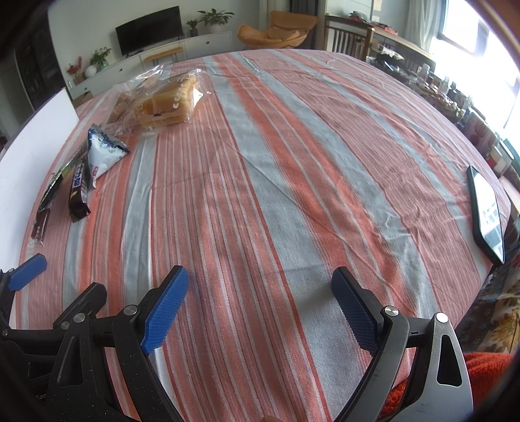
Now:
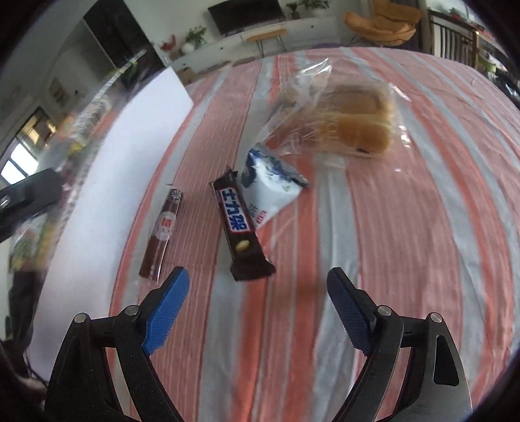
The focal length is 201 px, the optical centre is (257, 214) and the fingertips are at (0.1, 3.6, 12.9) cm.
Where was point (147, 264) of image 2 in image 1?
[36, 227]
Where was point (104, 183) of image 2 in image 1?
[13, 179]
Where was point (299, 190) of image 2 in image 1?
[124, 153]
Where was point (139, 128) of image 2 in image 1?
[38, 139]
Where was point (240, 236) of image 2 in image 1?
[74, 189]
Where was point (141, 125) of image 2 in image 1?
[39, 136]
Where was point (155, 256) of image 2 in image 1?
[40, 219]
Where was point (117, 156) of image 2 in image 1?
[22, 160]
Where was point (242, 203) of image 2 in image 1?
[85, 168]
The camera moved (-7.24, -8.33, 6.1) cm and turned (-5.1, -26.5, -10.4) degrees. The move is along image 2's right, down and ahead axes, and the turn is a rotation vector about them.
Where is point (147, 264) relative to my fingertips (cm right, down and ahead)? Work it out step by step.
In image 1: (36, 227)
Lens distortion: too large to triangulate
Depth ≈ 15.4 cm
Right of the camera ≈ -9.6 cm
Down from the camera ≈ 4.4 cm
Offset = (right, down, depth) - fingertips = (-9.6, 4.4, 15.4) - (0.1, 3.6, 12.9) = (-9.7, 0.8, 2.5) cm
Would the fingertips close on that exact spot? no
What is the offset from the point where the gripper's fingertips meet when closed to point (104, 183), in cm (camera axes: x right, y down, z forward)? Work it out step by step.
In image 1: (13, 179)
Lens distortion: too large to triangulate
Depth ≈ 17.2 cm
Right of the camera ≈ -16.8 cm
Down from the camera ≈ -3.5 cm
Offset = (right, down, depth) - fingertips = (-16.8, -3.5, 17.2) - (0.1, 3.6, 12.9) = (-16.9, -7.1, 4.3) cm
Would the fingertips close on that exact spot? no
